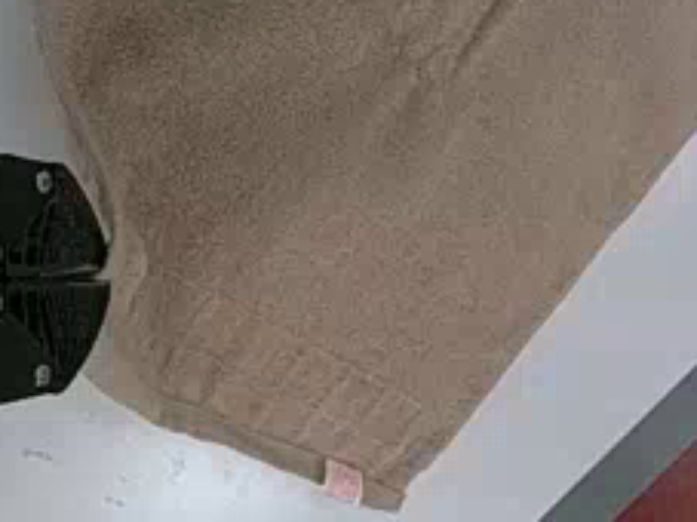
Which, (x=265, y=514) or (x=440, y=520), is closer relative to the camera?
(x=265, y=514)

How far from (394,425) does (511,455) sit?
104mm

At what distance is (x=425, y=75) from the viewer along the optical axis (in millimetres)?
312

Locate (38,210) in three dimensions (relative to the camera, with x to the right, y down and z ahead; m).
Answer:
(-0.081, -0.013, 0.171)

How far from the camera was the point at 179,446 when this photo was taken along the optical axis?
13.40 inches

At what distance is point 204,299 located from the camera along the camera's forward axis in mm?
306

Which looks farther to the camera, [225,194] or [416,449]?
[416,449]

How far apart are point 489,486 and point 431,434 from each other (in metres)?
0.08

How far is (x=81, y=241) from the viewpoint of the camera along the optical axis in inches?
7.43

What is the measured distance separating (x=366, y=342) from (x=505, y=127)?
13.2 cm

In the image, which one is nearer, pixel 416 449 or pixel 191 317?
pixel 191 317

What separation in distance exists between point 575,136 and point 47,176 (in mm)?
275

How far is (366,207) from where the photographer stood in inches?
12.82

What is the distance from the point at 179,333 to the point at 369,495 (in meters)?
0.16

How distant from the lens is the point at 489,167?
34.4 cm

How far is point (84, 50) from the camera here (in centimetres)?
25.0

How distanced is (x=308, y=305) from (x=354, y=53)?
0.399 ft

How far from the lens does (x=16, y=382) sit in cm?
16.4

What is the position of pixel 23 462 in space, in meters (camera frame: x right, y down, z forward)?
(-0.155, 0.096, 0.310)

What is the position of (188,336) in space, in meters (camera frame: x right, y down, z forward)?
(-0.076, 0.036, 0.313)

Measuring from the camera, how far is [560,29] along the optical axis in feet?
1.09

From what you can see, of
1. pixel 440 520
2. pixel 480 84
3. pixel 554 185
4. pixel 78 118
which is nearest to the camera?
pixel 78 118

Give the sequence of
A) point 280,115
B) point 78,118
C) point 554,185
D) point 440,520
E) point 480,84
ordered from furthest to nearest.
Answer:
point 440,520, point 554,185, point 480,84, point 280,115, point 78,118
